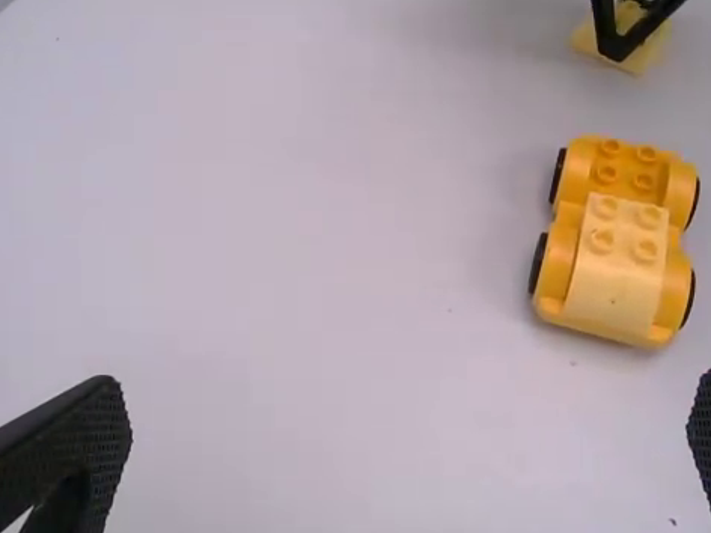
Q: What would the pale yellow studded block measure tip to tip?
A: 5.3 cm
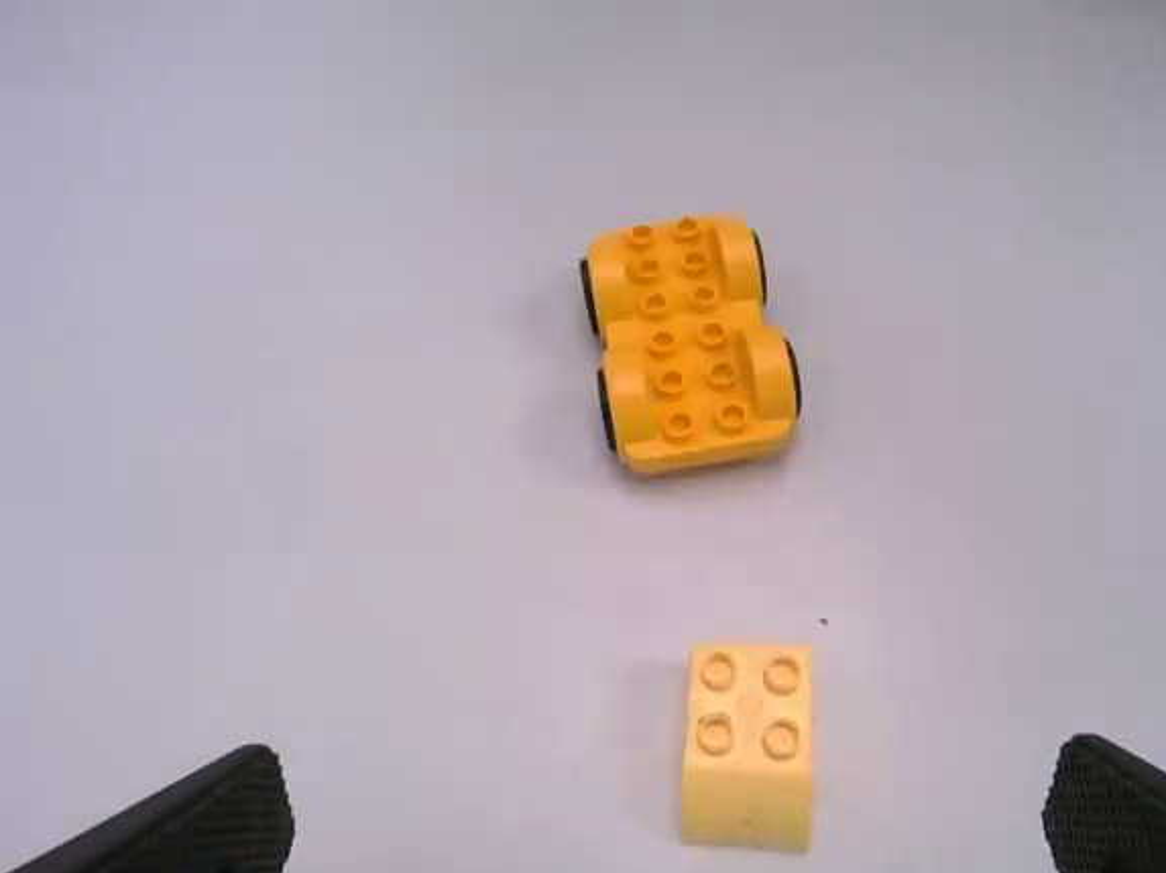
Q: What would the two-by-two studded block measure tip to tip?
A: 5.2 cm
